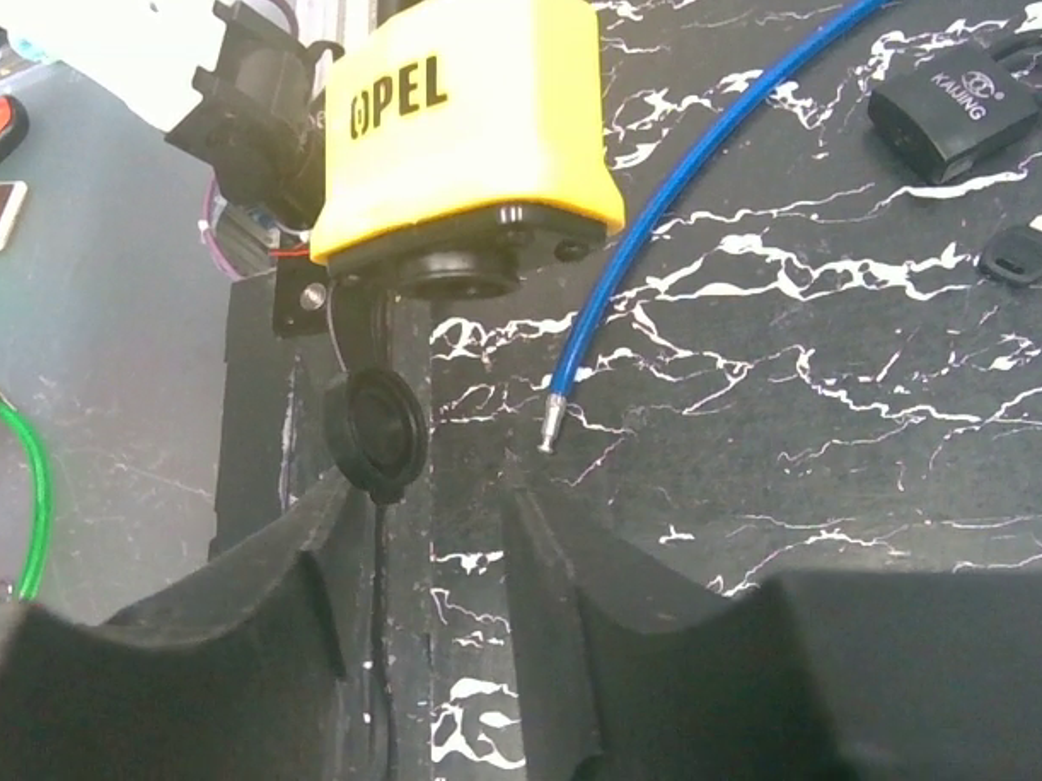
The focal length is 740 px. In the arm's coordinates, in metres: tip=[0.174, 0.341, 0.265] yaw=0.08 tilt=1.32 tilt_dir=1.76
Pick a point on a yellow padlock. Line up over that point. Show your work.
Yellow padlock: at (461, 118)
Where the gripper would land: (404, 466)
Error right in the image ≈ 0.036 m
Error up in the image ≈ 0.026 m
Image right, in the arm's axes = (cos(yaw), sin(yaw)) = (cos(0.08), sin(0.08)) = (0.997, 0.080)
Image up, in the arm's axes = (-sin(yaw), cos(yaw)) = (-0.080, 0.997)
Move = error right × image right + error up × image up = 0.036 × (0.997, 0.080) + 0.026 × (-0.080, 0.997) = (0.034, 0.029) m
Goal = tip + move = (0.174, 0.341) + (0.034, 0.029) = (0.208, 0.370) m
Distance to move = √(0.034² + 0.029²) = 0.045 m
Lined up to begin with (within 0.02 m)? 0.045 ≥ 0.02, so no
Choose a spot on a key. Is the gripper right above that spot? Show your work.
Key: at (1022, 254)
Where the gripper would land: (404, 466)
Error right in the image ≈ 0.201 m
Error up in the image ≈ 0.140 m
Image right, in the arm's axes = (cos(yaw), sin(yaw)) = (cos(0.08), sin(0.08)) = (0.997, 0.080)
Image up, in the arm's axes = (-sin(yaw), cos(yaw)) = (-0.080, 0.997)
Move = error right × image right + error up × image up = 0.201 × (0.997, 0.080) + 0.140 × (-0.080, 0.997) = (0.189, 0.156) m
Goal = tip + move = (0.174, 0.341) + (0.189, 0.156) = (0.363, 0.497) m
Distance to move = √(0.189² + 0.156²) = 0.245 m
Lined up (within 0.02 m)? 0.245 ≥ 0.02, so no
